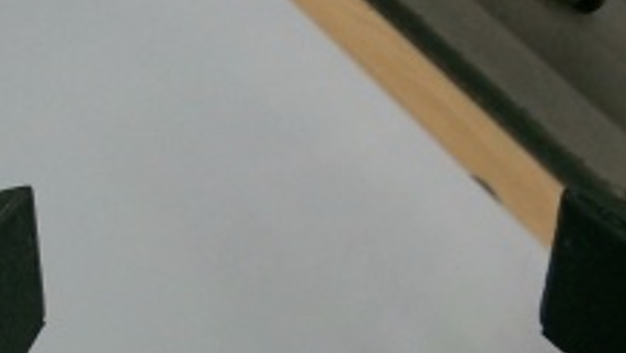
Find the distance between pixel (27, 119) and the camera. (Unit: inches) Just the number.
14.3
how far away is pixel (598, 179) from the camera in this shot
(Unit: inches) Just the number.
58.9
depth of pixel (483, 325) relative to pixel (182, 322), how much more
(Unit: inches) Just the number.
3.1
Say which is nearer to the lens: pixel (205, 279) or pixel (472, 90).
pixel (205, 279)
